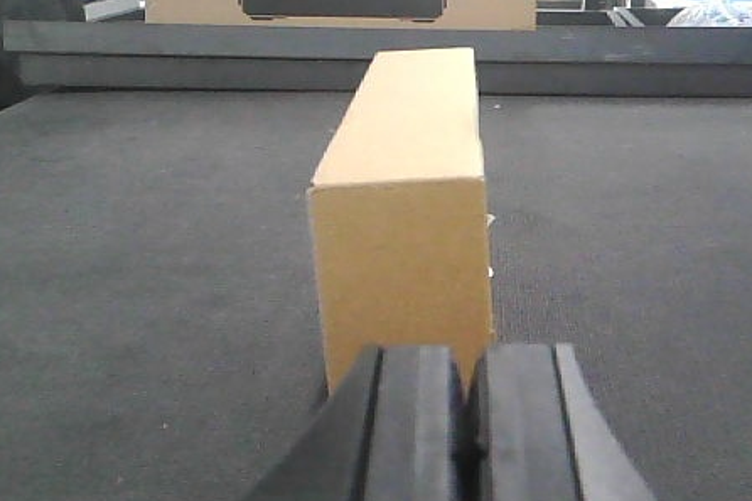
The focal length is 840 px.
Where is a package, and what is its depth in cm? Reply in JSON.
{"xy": [403, 233], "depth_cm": 30.8}
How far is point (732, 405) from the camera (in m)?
0.399
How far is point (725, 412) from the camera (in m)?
0.394
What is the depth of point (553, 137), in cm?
82.9
